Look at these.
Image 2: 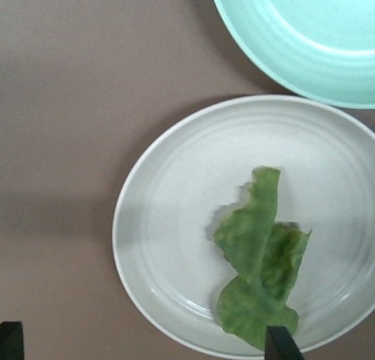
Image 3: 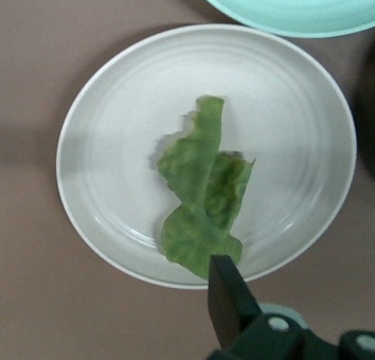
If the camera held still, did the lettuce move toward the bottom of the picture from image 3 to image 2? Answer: yes
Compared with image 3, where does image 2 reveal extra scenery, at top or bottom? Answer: top
